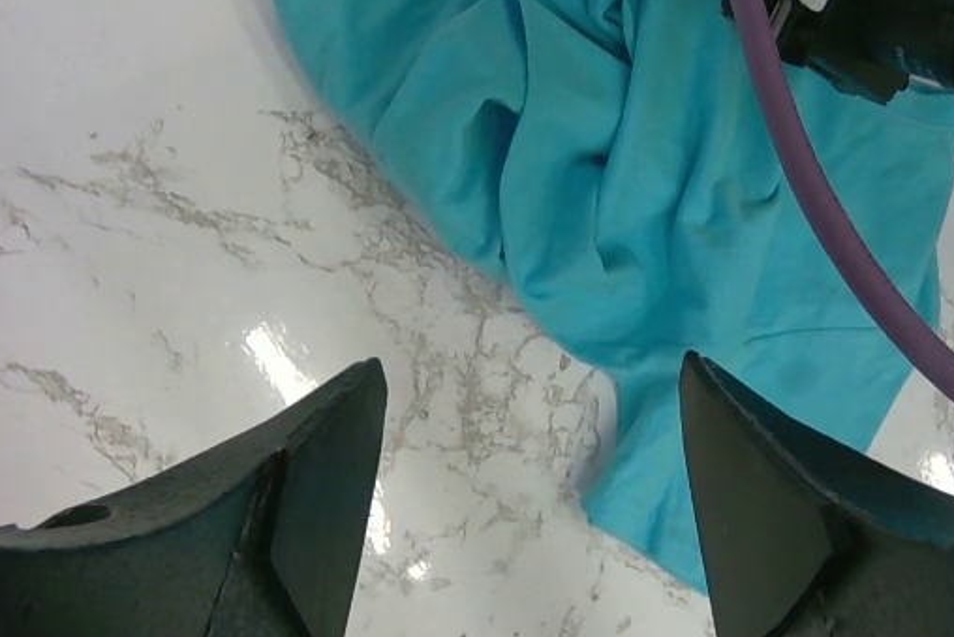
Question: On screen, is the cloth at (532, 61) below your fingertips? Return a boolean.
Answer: False.

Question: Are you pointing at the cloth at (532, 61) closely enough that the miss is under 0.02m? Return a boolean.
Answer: false

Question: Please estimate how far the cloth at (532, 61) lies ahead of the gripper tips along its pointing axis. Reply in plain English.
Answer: Moving straight along its axis, the tool tip reaches the level of the cloth at (532, 61) after 0.176m.

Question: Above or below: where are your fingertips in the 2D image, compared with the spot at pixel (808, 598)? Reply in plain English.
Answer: The fingertips appear above the spot at pixel (808, 598) in the 2D image.

